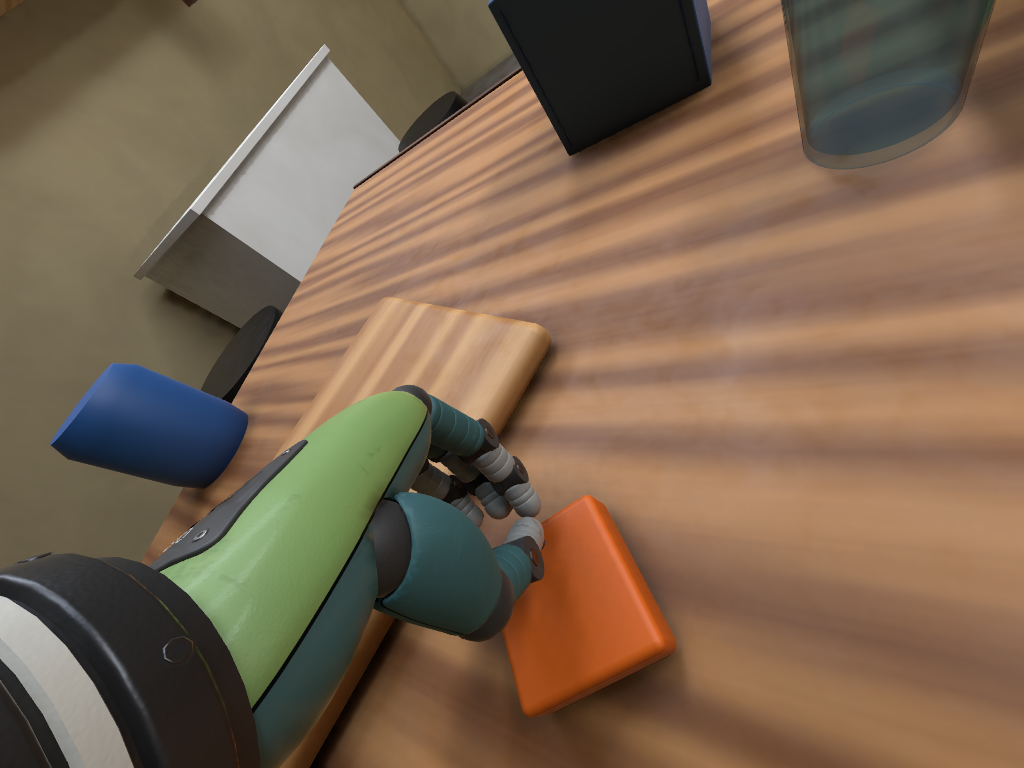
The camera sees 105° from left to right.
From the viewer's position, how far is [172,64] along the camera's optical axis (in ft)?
7.106

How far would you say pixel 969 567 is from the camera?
0.421 ft

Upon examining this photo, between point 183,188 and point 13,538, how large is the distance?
179.6 cm

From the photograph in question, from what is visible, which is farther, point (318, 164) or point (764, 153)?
point (318, 164)

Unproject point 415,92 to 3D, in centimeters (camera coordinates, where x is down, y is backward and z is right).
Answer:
(-270.0, -363.8, -89.4)

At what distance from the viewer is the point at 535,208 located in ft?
1.297

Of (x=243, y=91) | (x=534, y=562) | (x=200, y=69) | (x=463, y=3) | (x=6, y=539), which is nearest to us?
(x=534, y=562)

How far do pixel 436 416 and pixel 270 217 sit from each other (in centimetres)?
179.5

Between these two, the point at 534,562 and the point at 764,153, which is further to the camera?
the point at 764,153

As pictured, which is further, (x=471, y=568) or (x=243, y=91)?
(x=243, y=91)

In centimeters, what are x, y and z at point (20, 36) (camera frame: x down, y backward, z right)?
(-153.2, -173.2, -216.7)

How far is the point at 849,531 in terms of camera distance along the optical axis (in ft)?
0.489

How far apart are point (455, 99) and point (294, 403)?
1732 mm

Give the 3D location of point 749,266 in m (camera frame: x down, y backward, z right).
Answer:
(-0.068, -0.226, 0.137)

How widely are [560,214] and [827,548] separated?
31.6 centimetres

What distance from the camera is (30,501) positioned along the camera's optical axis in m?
1.624

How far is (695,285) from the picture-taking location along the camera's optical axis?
0.792 feet

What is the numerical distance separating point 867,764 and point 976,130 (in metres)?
0.276

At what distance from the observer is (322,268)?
0.741m

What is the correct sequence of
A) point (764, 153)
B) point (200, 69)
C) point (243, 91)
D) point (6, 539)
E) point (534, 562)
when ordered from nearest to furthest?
point (534, 562), point (764, 153), point (6, 539), point (200, 69), point (243, 91)

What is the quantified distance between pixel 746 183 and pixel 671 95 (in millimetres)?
143

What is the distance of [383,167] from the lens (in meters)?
0.836

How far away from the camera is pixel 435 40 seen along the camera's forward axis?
150.60 inches
